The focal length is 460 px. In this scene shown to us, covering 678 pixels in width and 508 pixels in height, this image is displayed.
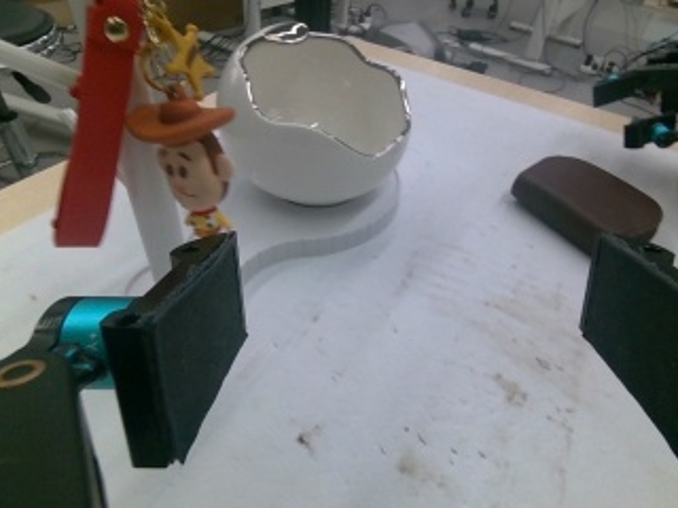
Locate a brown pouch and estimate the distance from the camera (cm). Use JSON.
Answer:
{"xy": [585, 200], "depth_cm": 34.9}

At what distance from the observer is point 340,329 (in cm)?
27.3

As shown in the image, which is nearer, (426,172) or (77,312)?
(77,312)

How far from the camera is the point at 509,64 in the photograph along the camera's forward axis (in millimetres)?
2422

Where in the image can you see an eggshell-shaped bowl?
(316, 117)

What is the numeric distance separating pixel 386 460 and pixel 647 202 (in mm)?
301

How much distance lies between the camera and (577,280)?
0.321m

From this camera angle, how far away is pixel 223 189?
0.205m

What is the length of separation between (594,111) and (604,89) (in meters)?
0.192

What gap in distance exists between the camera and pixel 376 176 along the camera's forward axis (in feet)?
1.025

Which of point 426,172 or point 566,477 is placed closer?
point 566,477

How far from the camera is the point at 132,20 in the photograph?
160mm

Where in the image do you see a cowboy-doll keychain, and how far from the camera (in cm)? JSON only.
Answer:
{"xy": [183, 159], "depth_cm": 19.3}

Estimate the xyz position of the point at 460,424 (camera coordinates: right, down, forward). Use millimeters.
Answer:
(63, 88, 233)

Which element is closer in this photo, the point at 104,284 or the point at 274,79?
the point at 104,284

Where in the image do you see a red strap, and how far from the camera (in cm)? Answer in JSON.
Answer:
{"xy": [94, 128], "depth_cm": 17.4}

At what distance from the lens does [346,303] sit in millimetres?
289

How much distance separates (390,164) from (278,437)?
0.188 meters

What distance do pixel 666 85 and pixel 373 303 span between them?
356 mm

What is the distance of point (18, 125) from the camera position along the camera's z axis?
107.6 centimetres

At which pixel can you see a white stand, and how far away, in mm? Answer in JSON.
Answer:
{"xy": [274, 240], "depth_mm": 307}

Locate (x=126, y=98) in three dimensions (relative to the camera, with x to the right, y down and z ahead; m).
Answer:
(-0.077, -0.057, 0.172)
